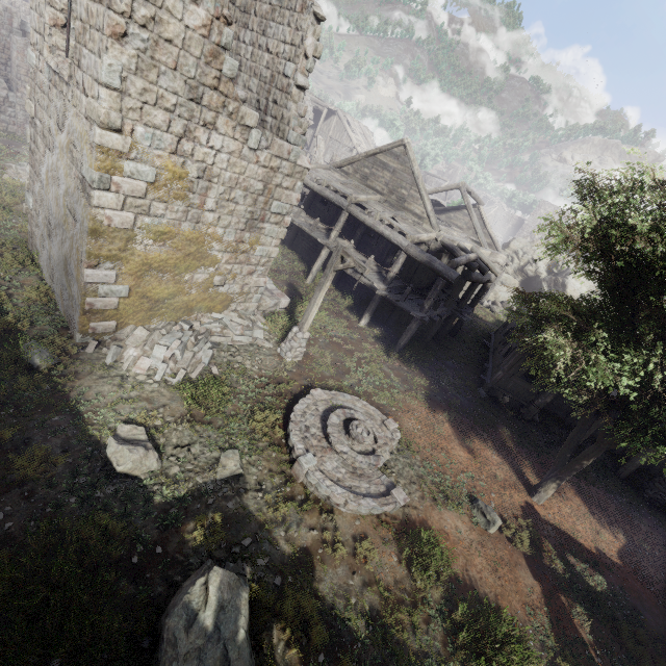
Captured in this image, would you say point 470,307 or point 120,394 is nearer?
point 120,394

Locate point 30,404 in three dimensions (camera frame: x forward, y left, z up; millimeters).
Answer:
(7590, 6890, -1625)

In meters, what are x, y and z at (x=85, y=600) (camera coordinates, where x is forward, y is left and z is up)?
(5.20, 3.86, -4.18)

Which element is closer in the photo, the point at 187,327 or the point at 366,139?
the point at 187,327

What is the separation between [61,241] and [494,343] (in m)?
22.8

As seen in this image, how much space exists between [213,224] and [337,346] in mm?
7467

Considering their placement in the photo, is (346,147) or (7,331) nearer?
(7,331)

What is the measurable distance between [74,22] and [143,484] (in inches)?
392

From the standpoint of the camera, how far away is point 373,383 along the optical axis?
13.8m

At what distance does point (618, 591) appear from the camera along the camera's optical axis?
32.0 ft

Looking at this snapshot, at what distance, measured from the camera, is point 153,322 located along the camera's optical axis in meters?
10.9

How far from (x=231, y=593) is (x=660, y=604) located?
42.1 ft

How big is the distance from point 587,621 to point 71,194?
55.7 feet

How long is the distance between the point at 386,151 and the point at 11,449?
19.9 metres

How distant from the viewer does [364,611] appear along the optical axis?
670 centimetres

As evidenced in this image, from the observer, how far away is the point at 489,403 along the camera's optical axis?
16031 mm

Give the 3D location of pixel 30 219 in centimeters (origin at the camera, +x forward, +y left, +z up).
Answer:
(1161, 1054, 397)

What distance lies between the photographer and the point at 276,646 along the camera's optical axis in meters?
5.80

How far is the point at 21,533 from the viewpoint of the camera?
568cm

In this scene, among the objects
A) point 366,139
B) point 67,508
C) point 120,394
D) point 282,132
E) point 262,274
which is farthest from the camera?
point 366,139

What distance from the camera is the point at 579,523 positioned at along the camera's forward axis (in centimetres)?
1153

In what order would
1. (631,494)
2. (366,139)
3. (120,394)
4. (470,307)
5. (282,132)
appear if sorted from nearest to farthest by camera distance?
(120,394), (282,132), (631,494), (470,307), (366,139)

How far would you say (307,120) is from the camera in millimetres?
31875
